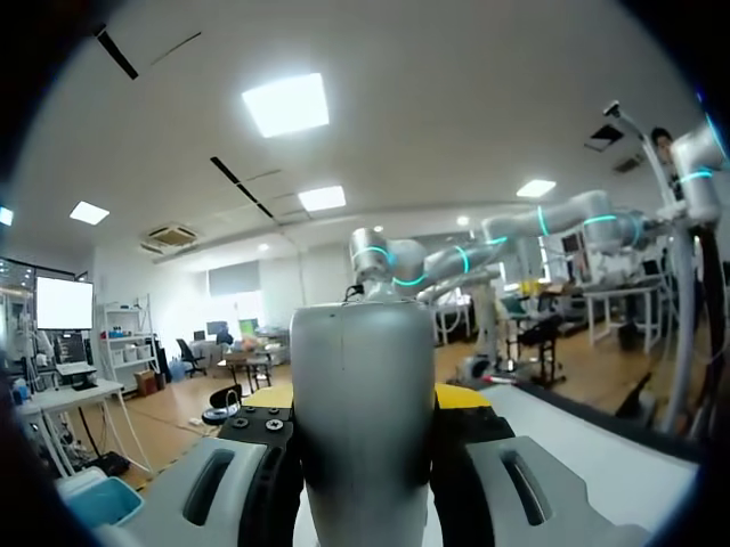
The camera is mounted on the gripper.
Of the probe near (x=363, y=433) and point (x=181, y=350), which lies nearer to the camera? the probe near (x=363, y=433)
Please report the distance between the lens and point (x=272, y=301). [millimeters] 4742 millimeters
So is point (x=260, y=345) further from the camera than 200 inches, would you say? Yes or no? no
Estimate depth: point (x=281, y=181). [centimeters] 256.7 centimeters
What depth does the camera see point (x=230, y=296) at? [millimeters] 4629 millimeters
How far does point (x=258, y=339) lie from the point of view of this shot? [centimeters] 205.5 centimeters
